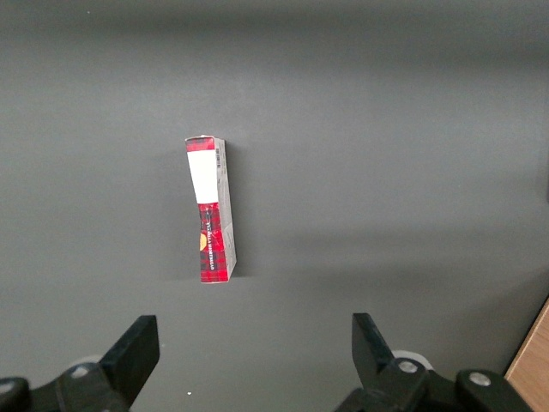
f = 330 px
which one closer to camera, point [534, 106] or point [294, 389]?
Answer:
point [534, 106]
Work out how far point [431, 186] is from the camera's viewpoint.
Answer:
52.7 centimetres
What is the direct line distance between point [365, 303] and point [534, 106]?
Answer:
40.5 centimetres
Depth estimate for point [365, 303], please.
Answer:
57.8 centimetres
Point [328, 93] is how far from the camera?
Answer:
50.1 centimetres
In this picture, how far from the camera is point [364, 264]?
Answer:
55.5 centimetres
